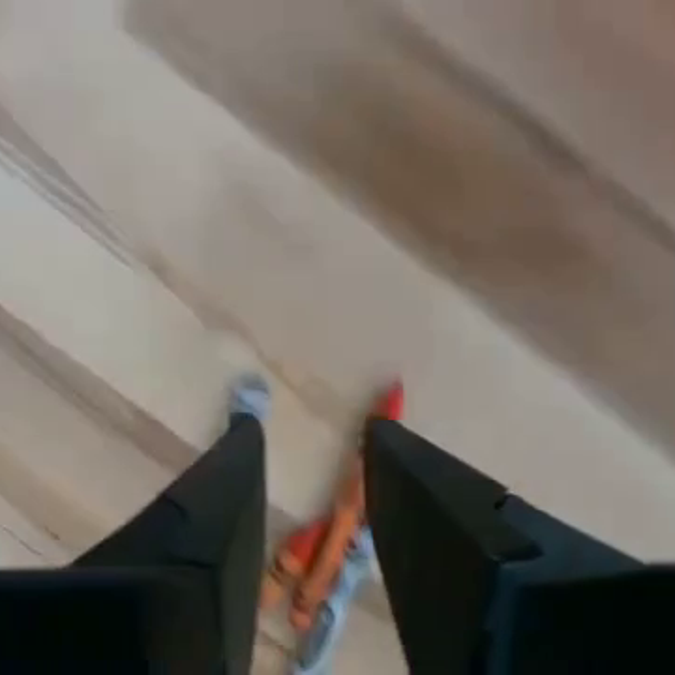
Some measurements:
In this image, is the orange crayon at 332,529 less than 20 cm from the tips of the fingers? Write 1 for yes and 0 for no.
1
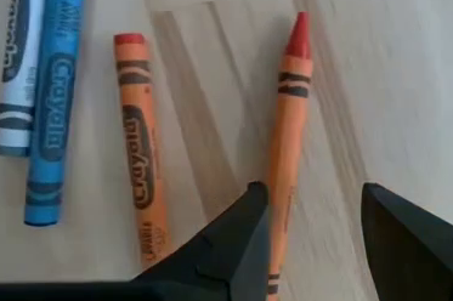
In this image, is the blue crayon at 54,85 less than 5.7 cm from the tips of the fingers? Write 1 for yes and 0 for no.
0
